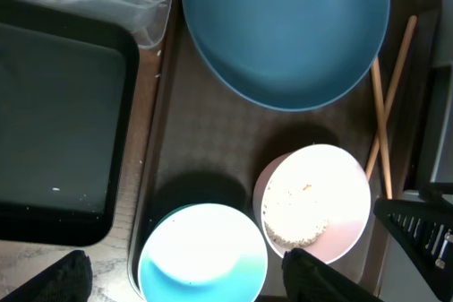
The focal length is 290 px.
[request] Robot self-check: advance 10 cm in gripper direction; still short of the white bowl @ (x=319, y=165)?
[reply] Yes
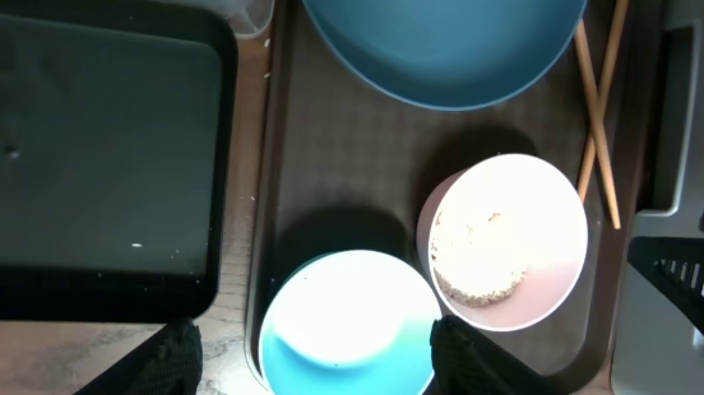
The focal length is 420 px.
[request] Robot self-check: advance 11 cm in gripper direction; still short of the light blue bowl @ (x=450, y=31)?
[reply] Yes
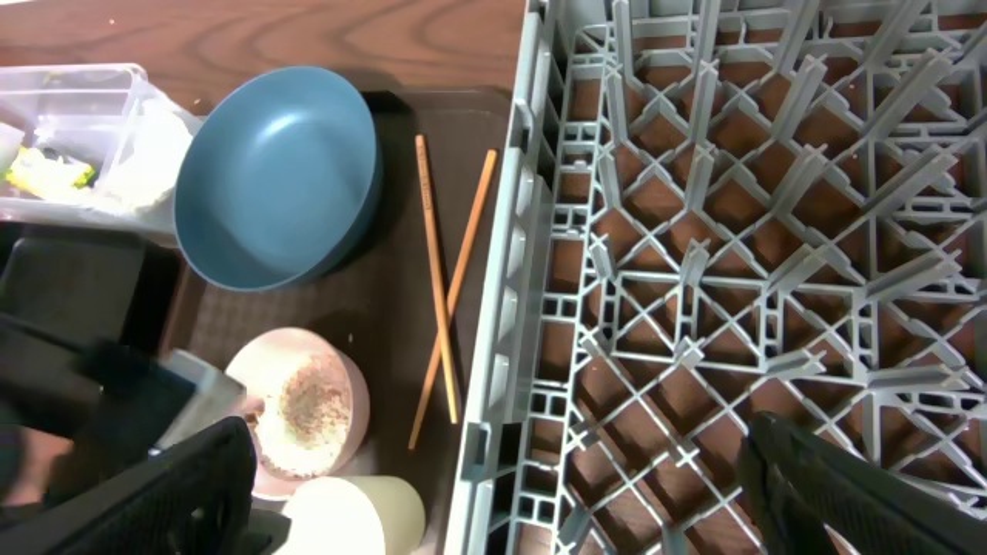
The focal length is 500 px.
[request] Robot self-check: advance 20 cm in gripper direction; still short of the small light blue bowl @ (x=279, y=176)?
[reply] Yes
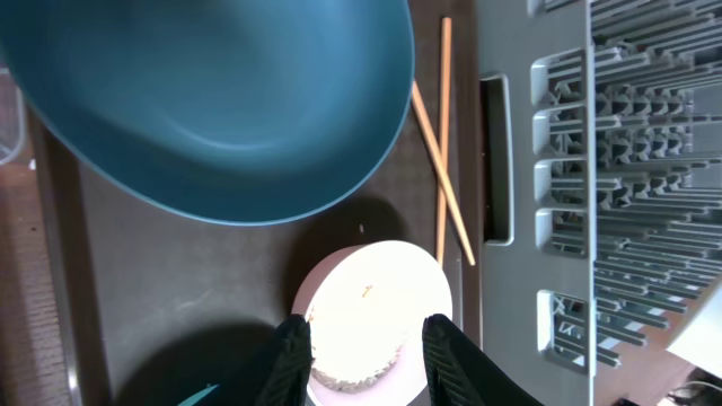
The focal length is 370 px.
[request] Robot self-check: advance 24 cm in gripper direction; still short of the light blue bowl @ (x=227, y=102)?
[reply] No
